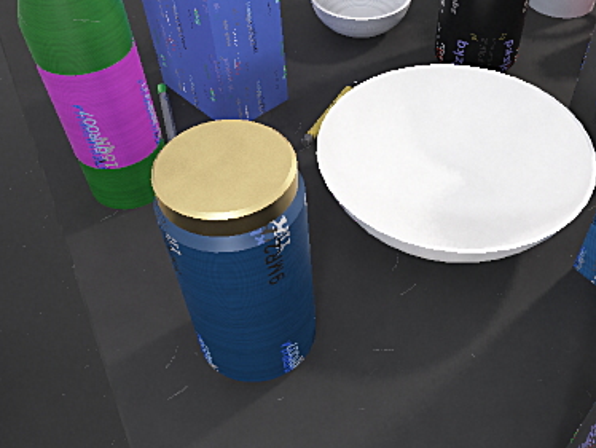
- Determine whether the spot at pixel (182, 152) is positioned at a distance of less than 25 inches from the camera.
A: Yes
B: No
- A: Yes
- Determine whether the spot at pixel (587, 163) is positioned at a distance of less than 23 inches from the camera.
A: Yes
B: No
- A: Yes
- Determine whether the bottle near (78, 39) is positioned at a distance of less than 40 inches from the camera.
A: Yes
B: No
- A: Yes
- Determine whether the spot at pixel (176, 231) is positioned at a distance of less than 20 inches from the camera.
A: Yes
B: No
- A: Yes
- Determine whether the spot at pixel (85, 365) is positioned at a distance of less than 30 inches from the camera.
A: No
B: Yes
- A: No
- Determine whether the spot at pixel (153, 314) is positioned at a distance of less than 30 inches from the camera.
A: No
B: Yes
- B: Yes
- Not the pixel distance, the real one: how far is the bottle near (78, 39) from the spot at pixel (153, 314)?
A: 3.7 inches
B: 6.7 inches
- B: 6.7 inches
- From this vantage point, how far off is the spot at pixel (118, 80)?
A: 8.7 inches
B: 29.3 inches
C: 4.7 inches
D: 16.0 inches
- D: 16.0 inches
